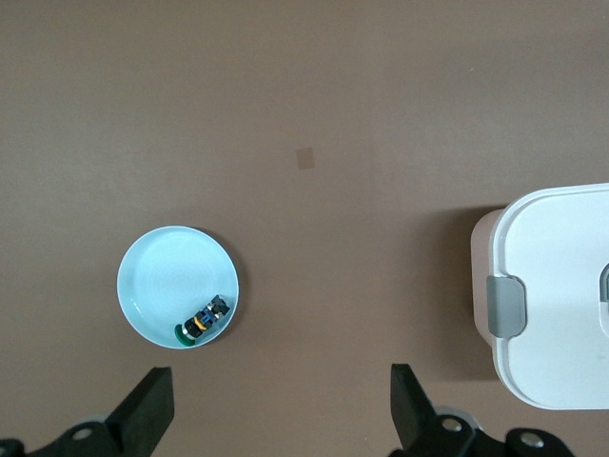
Question: Find the distance between the point at (x=25, y=335) and the camera.
Answer: 58.5 cm.

Question: Compare the depth of the light blue plate at (x=157, y=276) and the box at (x=560, y=296); which is closer to the camera?
Answer: The box.

Question: camera to the point at (x=329, y=336) distance pls
Answer: 55.1 cm.

Question: If you measured straight from the light blue plate at (x=157, y=276) to the box at (x=560, y=296) with a ruler, what would you get?
Answer: 52.4 cm.

Question: I need the actual distance from the point at (x=413, y=381) to the point at (x=465, y=148), not the on-screen one.
Answer: 46.3 cm.

